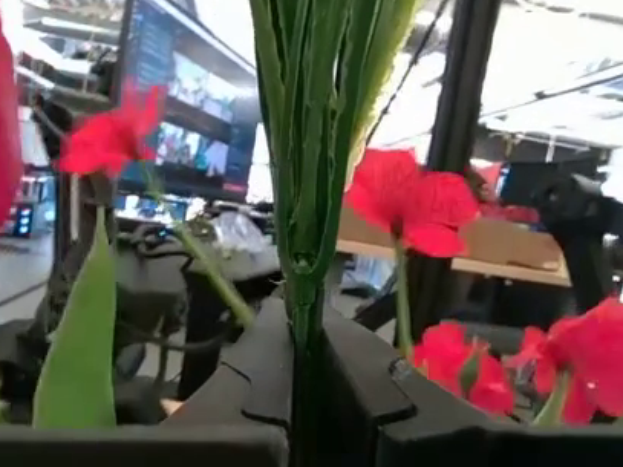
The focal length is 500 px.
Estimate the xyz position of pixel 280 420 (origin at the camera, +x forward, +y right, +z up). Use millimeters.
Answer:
(59, -4, -22)

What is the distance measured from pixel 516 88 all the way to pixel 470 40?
149.93 inches

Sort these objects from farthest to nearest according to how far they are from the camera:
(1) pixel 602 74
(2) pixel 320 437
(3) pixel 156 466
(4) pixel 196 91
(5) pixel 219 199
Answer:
1. (1) pixel 602 74
2. (5) pixel 219 199
3. (4) pixel 196 91
4. (2) pixel 320 437
5. (3) pixel 156 466

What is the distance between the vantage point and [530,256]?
7.610ft

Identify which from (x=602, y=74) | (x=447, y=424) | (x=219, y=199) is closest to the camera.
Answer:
(x=447, y=424)

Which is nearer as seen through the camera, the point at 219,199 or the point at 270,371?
the point at 270,371

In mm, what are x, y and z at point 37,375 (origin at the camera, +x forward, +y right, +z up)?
(301, -179, -93)

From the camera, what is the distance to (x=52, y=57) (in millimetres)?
4008

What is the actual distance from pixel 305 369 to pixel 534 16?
4.190m

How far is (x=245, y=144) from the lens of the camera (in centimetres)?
149.7

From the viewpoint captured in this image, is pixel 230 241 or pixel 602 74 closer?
pixel 230 241

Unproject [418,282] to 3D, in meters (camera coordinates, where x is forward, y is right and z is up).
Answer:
(0.521, 0.107, -0.050)

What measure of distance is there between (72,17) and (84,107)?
422.8 cm

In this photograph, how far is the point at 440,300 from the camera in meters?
0.534

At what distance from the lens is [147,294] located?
350 mm

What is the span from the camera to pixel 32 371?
29.8 cm

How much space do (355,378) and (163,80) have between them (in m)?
1.067

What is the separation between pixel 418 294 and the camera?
0.518 meters

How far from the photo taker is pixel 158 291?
35.7 cm

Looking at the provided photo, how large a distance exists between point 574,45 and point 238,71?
127.81 inches

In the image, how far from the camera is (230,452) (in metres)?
0.034

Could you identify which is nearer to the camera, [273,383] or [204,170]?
[273,383]
